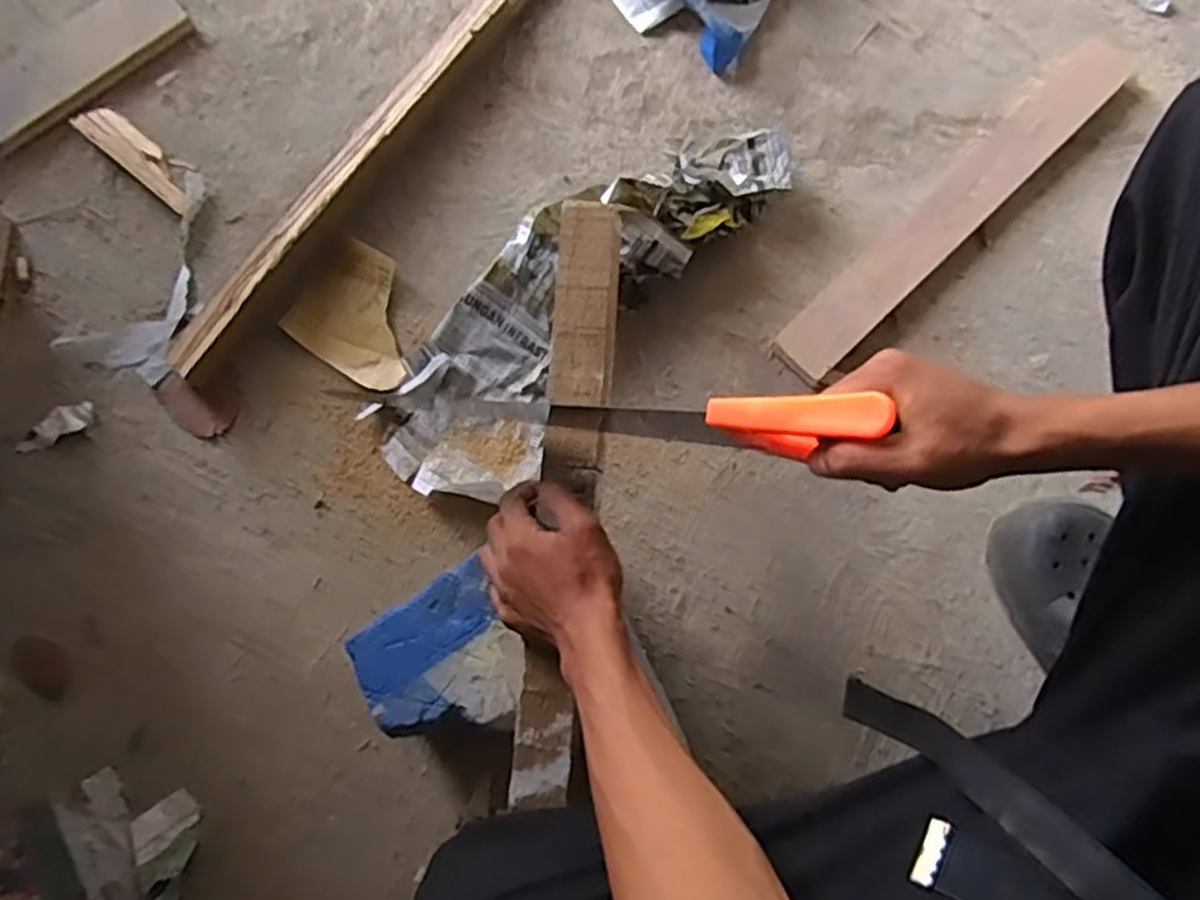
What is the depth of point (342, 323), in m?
0.721
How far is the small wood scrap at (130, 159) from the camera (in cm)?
77.6
